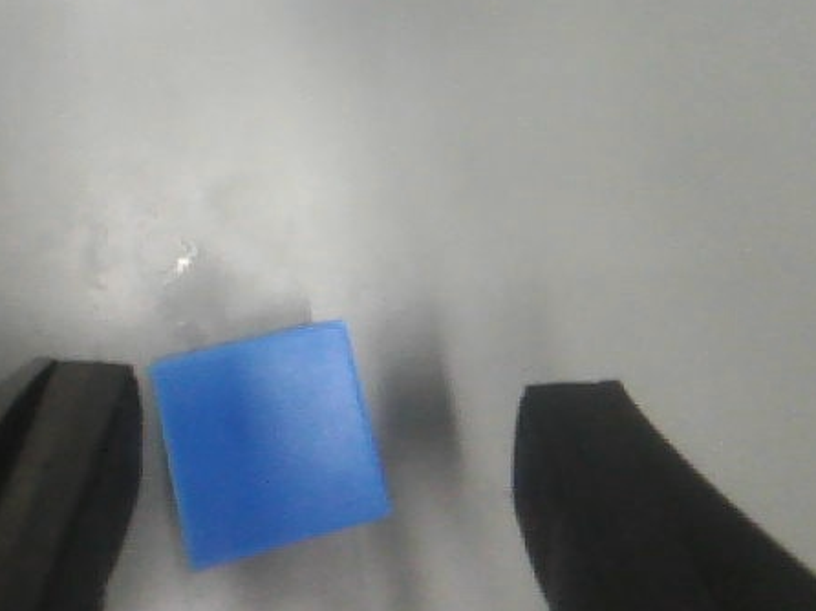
Could a parallel gripper set to 5 cm close around the bright blue matte cube?
yes

